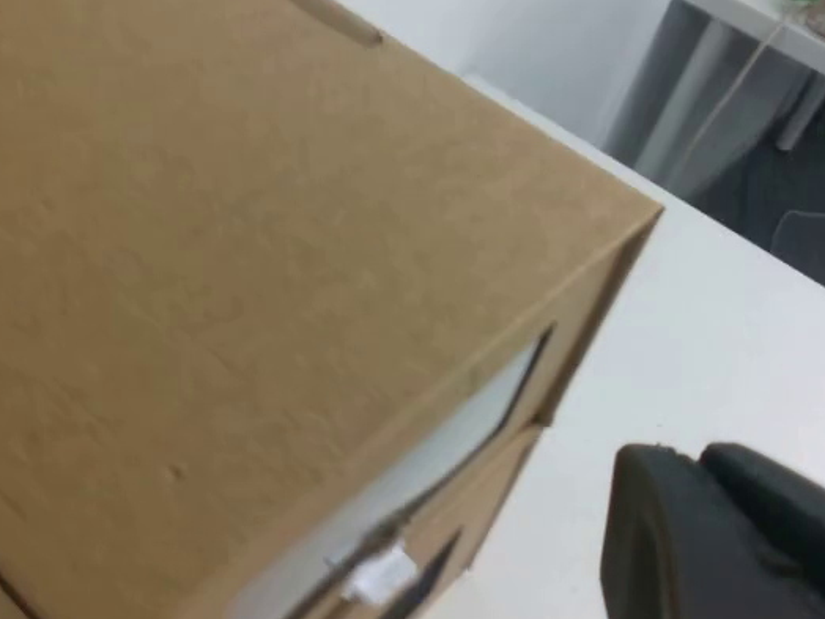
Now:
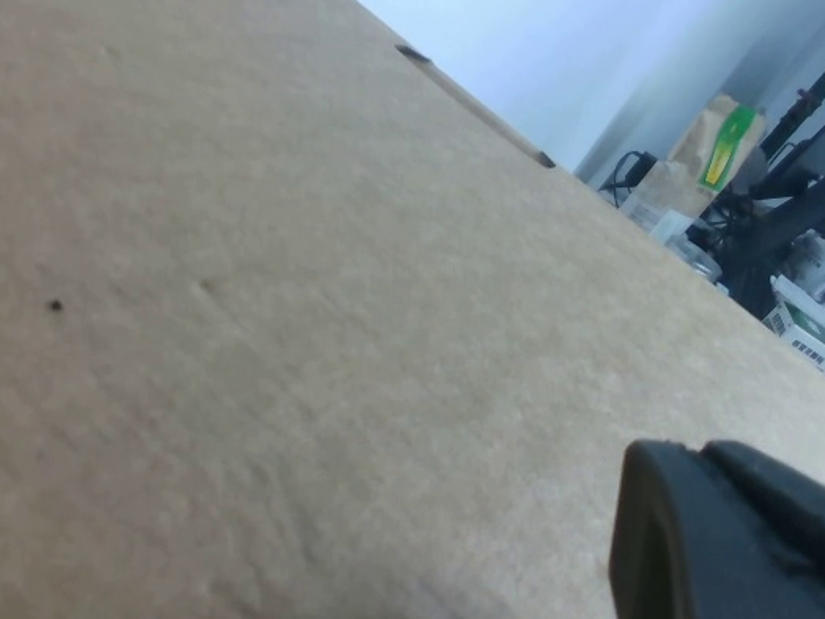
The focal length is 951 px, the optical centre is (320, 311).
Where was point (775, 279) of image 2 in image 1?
out of view
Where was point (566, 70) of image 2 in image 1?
out of view
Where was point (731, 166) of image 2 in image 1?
out of view
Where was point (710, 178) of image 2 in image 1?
out of view
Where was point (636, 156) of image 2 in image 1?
out of view
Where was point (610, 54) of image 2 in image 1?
out of view
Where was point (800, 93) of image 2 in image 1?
out of view
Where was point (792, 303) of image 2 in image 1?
out of view
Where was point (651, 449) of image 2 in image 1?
on the gripper
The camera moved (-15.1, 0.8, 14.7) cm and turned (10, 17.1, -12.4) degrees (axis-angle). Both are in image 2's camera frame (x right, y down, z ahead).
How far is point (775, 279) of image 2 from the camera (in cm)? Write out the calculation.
Match in image 1: out of view, so can't triangulate
Depth by eye: about 150.3 cm
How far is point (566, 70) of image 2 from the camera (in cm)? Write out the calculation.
Match in image 1: out of view, so can't triangulate
Depth by eye: about 97.7 cm
